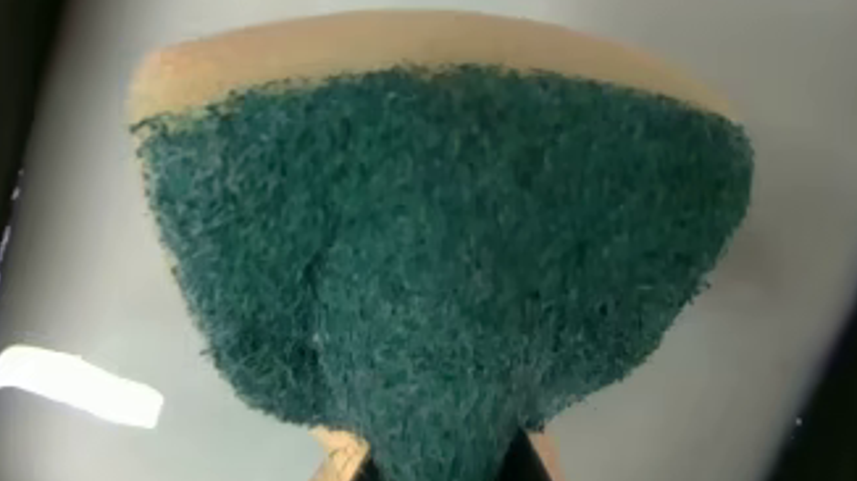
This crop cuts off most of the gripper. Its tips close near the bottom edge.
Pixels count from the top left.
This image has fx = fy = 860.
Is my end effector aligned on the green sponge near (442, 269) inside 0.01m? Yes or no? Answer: No
